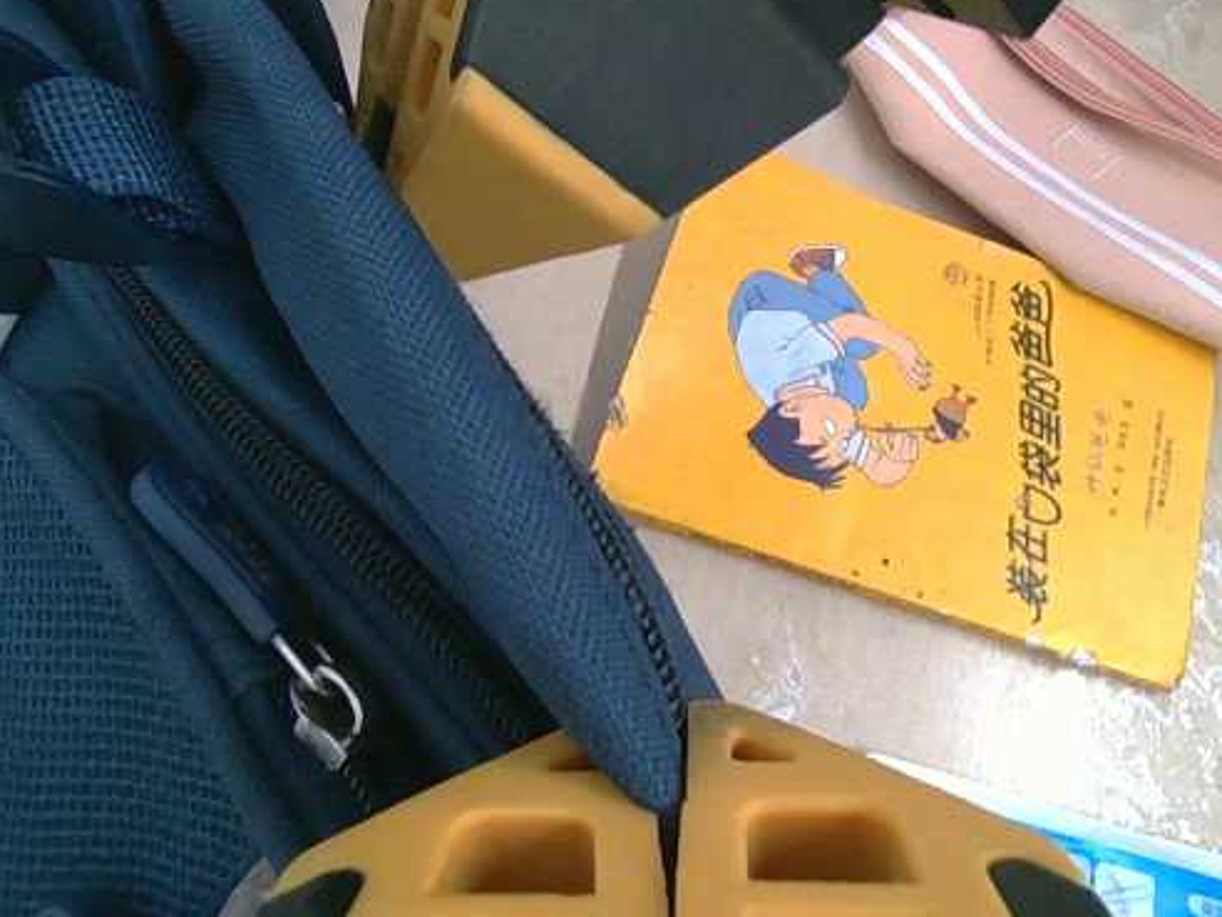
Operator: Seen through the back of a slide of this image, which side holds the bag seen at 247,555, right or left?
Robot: right
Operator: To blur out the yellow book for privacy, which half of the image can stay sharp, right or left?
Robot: left
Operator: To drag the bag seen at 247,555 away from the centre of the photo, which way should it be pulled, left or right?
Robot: left
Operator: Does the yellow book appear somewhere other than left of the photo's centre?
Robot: yes
